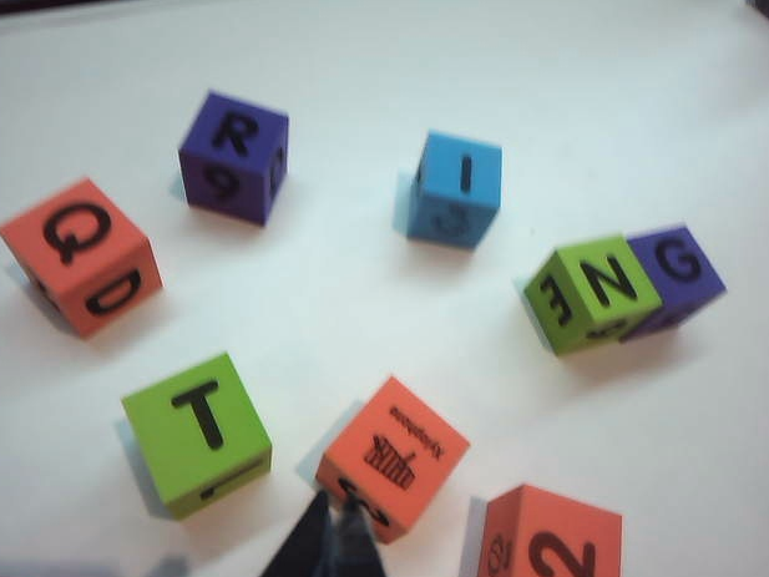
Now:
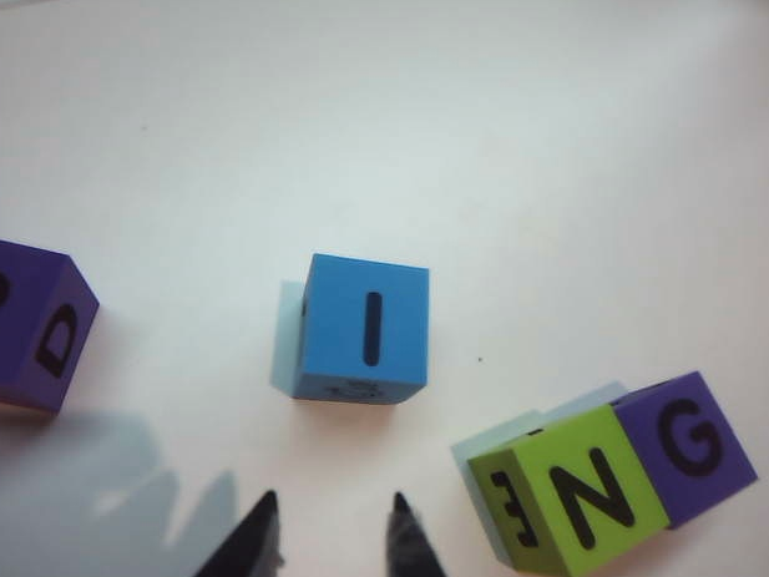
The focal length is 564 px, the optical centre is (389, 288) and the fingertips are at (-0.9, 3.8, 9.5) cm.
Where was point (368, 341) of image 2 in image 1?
[463, 180]
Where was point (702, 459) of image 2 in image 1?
[686, 273]
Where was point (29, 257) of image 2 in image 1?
[267, 116]
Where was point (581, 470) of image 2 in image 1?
[601, 266]
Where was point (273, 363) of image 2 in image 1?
[394, 216]
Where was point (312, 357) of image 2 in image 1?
[429, 184]
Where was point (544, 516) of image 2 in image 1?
[575, 286]
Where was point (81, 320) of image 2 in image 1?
[284, 165]
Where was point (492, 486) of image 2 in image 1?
[541, 294]
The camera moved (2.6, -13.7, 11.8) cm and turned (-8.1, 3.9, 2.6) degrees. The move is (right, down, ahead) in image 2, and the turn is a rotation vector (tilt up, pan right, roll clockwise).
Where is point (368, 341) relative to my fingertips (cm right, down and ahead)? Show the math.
Match in image 1: (463, 180)
Lens distortion: small
Corrected for the turn = (463, 180) rotated by (8.1, -3.9, -2.6) degrees = (419, 93)
Disparity in y = 93 − 341 = -248 px
Pixels from centre = 93 − 288 = -195 px
Depth = (focal length × move down − pixels from centre × move ahead) ÷ disparity = (564 × (-13.7) − (-195) × 11.8) ÷ (-248) = (-7726.8 − (-2301)) ÷ (-248) = -5425.8 ÷ (-248) = 21.9 cm
Right of the camera = (x − centre x) × depth ÷ focal length = (368 − 389) × 21.9 ÷ 564 = -0.8 cm
Down from the camera = (y − centre y) × depth ÷ focal length = (341 − 288) × 21.9 ÷ 564 = 2.1 cm
Offset = (right, down, depth) − fingertips = (-0.8, 2.1, 21.9) − (-0.9, 3.8, 9.5) = (0.1, -1.7, 12.4) cm
Between the fingers? no
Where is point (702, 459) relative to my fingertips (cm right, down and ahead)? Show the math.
Match in image 1: (686, 273)
Lens distortion: small
Corrected for the turn = (686, 273) rotated by (8.1, -3.9, -2.6) degrees = (640, 182)
Disparity in y = 182 − 459 = -277 px
Pixels from centre = 182 − 288 = -106 px
Depth = (focal length × move down − pixels from centre × move ahead) ÷ disparity = (564 × (-13.7) − (-106) × 11.8) ÷ (-277) = (-7726.8 − (-1250.8)) ÷ (-277) = -6476 ÷ (-277) = 23.4 cm
Right of the camera = (x − centre x) × depth ÷ focal length = (702 − 389) × 23.4 ÷ 564 = 13.0 cm
Down from the camera = (y − centre y) × depth ÷ focal length = (459 − 288) × 23.4 ÷ 564 = 7.1 cm
Offset = (right, down, depth) − fingertips = (13.0, 7.1, 23.4) − (-0.9, 3.8, 9.5) = (13.9, 3.3, 13.9) cm
Between the fingers? no
